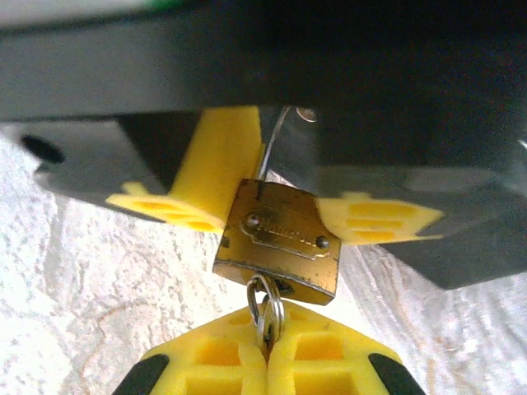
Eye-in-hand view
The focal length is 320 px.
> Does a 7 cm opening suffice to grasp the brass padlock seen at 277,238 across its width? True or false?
true
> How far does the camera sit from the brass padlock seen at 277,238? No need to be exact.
8 cm
